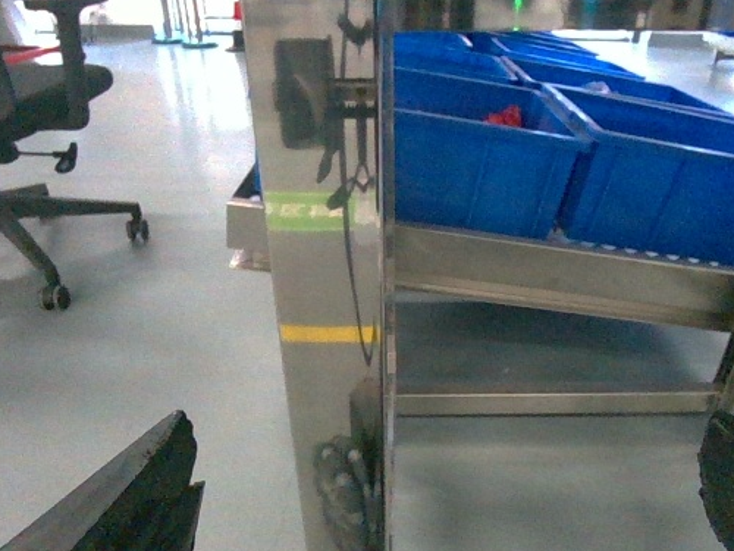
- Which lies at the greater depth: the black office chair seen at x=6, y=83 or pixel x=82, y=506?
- the black office chair seen at x=6, y=83
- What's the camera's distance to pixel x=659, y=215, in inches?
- ~34.8 in
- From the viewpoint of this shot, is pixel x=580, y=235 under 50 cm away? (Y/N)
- N
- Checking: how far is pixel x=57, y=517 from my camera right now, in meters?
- ~0.073 m
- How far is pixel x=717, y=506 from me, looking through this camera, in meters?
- ~0.089 m
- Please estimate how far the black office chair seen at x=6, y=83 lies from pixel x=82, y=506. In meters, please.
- ~1.355 m
